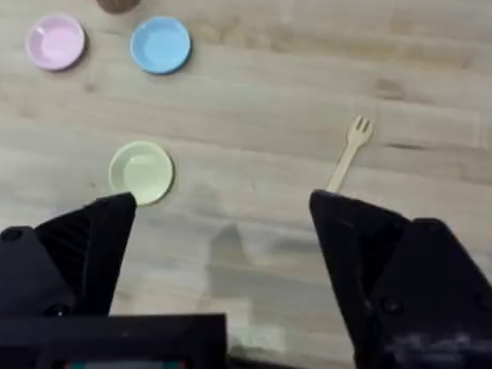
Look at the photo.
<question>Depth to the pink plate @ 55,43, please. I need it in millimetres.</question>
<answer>Approximately 521 mm</answer>
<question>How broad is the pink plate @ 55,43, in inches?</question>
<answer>Approximately 3.2 in</answer>
